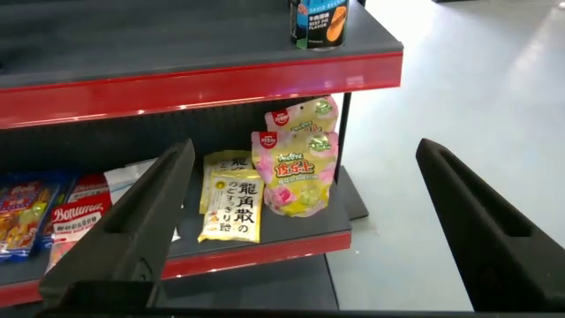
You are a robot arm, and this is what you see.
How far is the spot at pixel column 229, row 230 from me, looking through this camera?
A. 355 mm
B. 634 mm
B. 634 mm

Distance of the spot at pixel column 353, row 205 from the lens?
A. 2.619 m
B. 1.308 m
B. 1.308 m

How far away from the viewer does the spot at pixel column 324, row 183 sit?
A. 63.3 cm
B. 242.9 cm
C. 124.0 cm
A. 63.3 cm

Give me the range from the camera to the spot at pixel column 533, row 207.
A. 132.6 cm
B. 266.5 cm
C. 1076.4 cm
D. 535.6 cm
A. 132.6 cm

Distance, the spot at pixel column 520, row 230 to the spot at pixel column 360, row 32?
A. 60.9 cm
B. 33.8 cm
B. 33.8 cm

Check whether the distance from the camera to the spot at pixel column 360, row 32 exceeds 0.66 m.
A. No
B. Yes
A. No

